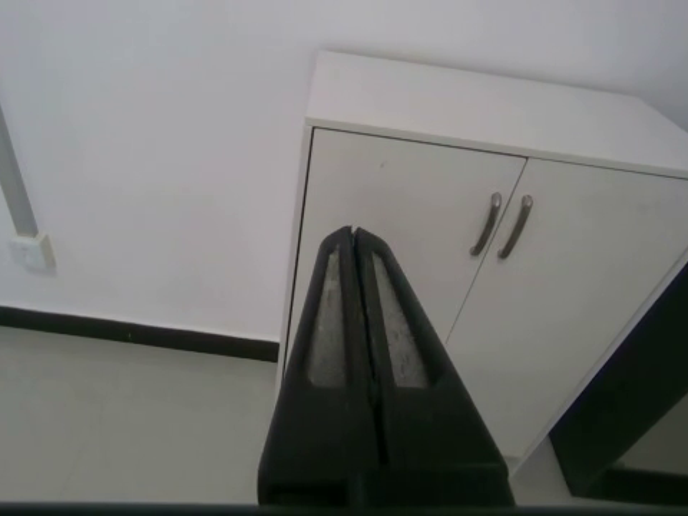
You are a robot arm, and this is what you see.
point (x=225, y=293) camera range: 38.6 inches
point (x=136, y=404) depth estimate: 37.9 inches
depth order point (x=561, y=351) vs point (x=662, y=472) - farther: point (x=662, y=472)
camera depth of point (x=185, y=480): 34.2 inches
